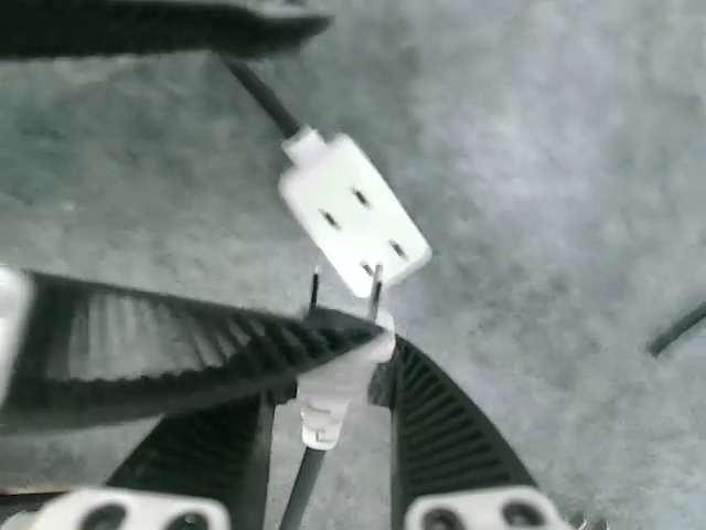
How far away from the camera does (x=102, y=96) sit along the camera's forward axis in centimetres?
16.3

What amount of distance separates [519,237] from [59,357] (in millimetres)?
158

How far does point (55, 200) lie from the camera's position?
0.174 metres

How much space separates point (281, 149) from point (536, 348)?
0.424 feet

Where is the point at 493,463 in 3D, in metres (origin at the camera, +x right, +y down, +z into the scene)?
(0.022, 0.033, 0.084)

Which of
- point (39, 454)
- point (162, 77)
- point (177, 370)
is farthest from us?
point (39, 454)

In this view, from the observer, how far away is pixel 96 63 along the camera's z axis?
0.160 meters

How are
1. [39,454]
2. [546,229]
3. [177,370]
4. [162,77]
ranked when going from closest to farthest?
[177,370] < [162,77] < [546,229] < [39,454]

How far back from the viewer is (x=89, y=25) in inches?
3.15

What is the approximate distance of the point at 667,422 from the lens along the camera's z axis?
22.4 cm

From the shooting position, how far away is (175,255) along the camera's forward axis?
18.3 cm

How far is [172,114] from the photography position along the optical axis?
166 millimetres

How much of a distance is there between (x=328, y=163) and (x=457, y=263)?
66 millimetres

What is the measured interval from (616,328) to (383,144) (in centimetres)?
12.3

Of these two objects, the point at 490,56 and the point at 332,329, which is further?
the point at 490,56

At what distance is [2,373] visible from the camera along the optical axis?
0.065 m

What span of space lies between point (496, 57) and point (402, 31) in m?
0.033

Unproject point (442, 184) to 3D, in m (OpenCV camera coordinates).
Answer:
(0.029, -0.029, 0.180)

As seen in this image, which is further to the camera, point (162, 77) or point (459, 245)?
point (459, 245)

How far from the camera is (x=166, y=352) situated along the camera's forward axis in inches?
3.17

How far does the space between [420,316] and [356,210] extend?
59 millimetres

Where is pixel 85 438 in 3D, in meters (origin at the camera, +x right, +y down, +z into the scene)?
(-0.117, 0.073, 0.209)

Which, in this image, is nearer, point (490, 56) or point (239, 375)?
point (239, 375)
